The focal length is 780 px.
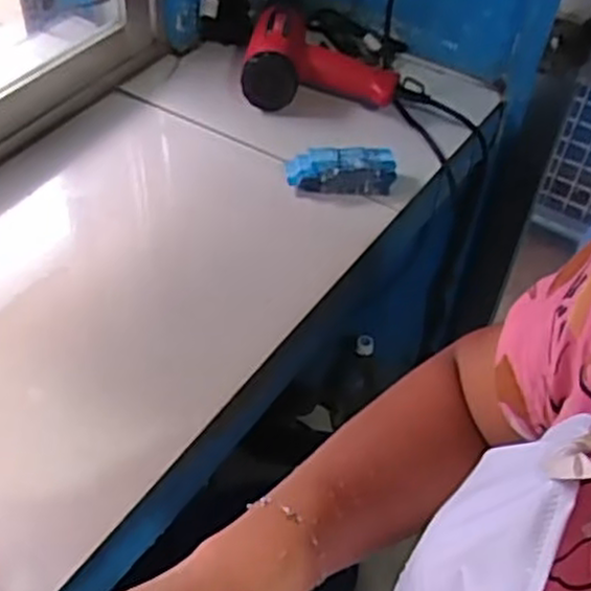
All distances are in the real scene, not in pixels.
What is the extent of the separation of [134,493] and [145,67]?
0.646 meters

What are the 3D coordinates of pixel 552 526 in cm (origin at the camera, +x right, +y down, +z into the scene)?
(8.6, 7.8, 26.1)

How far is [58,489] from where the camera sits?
62.2 centimetres

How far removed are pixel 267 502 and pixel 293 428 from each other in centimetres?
129.2

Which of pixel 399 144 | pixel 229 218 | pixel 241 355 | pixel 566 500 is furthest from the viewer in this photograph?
pixel 399 144

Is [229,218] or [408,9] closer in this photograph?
[229,218]

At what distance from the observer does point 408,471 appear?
0.417m

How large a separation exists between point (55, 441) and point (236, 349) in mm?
196

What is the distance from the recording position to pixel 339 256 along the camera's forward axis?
33.09 inches

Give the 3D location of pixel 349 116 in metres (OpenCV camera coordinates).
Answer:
(0.067, -0.222, 1.005)

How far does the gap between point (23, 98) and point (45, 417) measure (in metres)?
0.426

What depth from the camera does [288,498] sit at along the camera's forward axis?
39.5cm

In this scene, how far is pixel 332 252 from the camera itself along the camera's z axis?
2.775ft

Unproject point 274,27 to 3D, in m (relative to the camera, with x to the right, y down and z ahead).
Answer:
(-0.028, -0.332, 1.009)

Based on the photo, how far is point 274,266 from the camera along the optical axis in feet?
2.716

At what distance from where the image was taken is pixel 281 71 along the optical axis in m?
0.966

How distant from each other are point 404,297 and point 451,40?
46.7 cm

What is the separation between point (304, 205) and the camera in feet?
2.912

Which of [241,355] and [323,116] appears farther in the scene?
[323,116]

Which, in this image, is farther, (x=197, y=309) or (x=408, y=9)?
(x=408, y=9)

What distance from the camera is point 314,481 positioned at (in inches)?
15.97

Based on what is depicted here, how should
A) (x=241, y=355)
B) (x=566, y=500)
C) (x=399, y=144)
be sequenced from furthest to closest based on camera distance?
(x=399, y=144), (x=241, y=355), (x=566, y=500)

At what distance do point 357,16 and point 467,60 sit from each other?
16.5 cm
